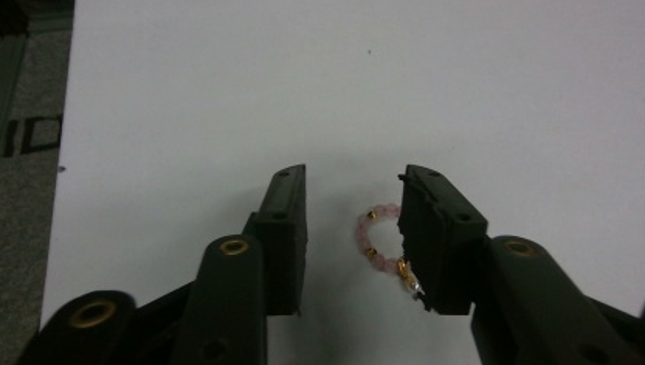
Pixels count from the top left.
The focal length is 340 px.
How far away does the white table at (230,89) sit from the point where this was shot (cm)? 14.8 cm.
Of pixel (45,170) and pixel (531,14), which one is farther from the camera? Pixel (45,170).
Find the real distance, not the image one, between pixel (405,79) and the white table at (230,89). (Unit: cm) 7.9 cm.
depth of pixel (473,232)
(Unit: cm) 7.2 cm.
